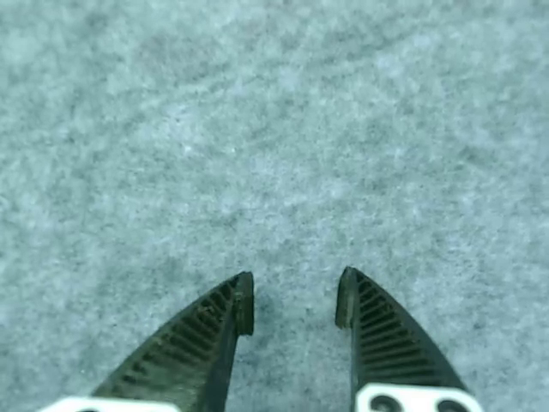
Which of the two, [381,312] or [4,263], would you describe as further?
[4,263]

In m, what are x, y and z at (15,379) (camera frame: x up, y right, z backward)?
(-0.061, -0.096, -0.136)

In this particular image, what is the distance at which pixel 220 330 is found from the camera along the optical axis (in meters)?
0.10

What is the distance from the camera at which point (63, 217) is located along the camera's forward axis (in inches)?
5.27

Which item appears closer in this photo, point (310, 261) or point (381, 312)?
point (381, 312)

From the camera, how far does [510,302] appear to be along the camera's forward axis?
125mm

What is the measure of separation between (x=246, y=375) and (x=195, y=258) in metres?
0.04

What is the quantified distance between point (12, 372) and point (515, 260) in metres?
0.18

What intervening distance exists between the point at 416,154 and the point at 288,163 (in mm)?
42

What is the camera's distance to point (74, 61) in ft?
0.44

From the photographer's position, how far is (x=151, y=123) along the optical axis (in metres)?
0.13

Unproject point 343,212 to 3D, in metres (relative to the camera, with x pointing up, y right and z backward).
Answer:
(-0.002, 0.019, -0.128)

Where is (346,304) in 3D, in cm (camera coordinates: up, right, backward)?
(-2.8, 1.8, -11.1)

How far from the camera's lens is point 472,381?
0.414ft

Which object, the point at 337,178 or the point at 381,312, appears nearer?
the point at 381,312

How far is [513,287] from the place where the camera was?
0.12 metres

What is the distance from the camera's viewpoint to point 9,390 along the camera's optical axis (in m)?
0.14

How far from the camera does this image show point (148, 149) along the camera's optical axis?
132 mm

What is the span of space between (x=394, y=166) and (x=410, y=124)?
0.048 feet

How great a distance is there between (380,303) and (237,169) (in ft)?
0.20
